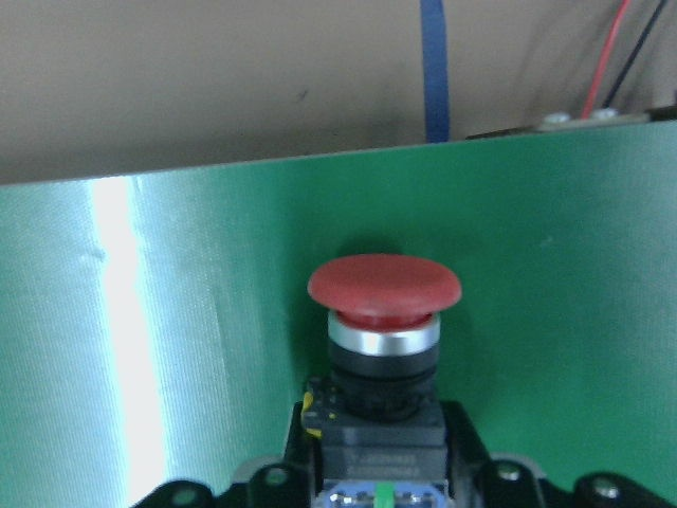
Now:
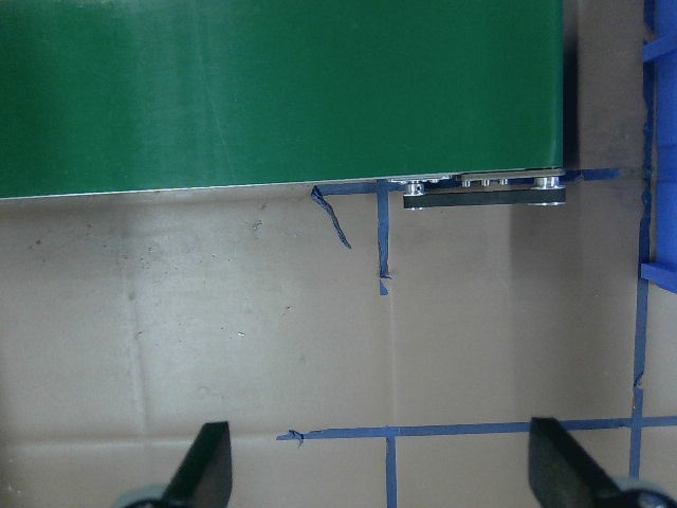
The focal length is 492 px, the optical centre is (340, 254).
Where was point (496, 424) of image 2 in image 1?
out of view
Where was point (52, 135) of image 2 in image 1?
out of view
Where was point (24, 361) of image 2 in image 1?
out of view
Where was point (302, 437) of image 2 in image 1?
out of view
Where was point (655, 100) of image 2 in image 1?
out of view
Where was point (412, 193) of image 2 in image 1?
out of view
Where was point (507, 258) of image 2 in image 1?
out of view
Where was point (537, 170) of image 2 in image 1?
out of view
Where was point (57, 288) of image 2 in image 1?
out of view
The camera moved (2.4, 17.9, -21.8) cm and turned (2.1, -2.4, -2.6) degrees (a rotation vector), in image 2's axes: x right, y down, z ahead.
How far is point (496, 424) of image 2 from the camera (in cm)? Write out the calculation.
Match in image 1: out of view, so can't triangulate
Depth by eye: about 48.1 cm
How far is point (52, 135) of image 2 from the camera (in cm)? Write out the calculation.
Match in image 1: out of view, so can't triangulate
Depth by eye: about 38.7 cm
